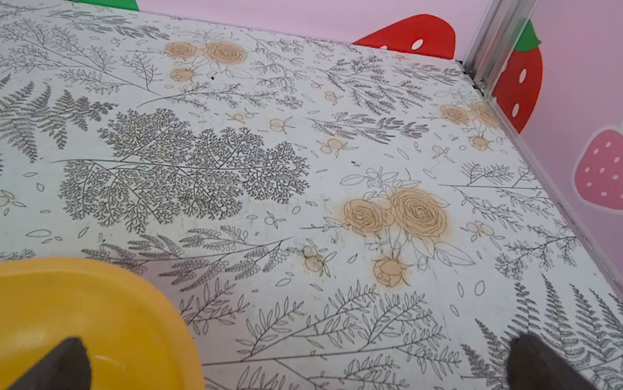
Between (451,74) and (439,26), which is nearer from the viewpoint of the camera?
(451,74)

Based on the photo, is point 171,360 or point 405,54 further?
point 405,54

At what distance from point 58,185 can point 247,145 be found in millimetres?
121

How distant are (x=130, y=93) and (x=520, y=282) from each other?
29.7cm

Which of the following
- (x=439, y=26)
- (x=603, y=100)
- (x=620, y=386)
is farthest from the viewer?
(x=439, y=26)

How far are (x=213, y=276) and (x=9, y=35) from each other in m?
0.276

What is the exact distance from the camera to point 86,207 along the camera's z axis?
0.246 meters

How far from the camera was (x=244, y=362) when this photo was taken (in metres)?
0.210

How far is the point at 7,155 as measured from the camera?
25.6cm

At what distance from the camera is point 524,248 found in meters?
0.303

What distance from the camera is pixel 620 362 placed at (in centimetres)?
26.1

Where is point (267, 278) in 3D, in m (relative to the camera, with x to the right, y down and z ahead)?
(-0.024, 0.040, 0.243)

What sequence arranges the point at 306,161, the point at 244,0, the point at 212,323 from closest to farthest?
1. the point at 212,323
2. the point at 306,161
3. the point at 244,0

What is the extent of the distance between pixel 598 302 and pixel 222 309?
23.0 centimetres

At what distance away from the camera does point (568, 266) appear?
0.990ft

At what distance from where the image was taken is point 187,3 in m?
0.442

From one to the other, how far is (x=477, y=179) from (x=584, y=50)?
0.172 meters

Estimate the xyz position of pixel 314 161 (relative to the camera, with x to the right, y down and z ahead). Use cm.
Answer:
(0.2, -2.5, 31.5)

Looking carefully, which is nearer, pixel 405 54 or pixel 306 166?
pixel 306 166

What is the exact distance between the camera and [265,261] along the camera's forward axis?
9.80 inches

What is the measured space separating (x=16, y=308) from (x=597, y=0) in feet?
1.534

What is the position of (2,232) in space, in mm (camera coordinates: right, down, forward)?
(-160, 17, 225)

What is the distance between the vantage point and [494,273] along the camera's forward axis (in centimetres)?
28.2
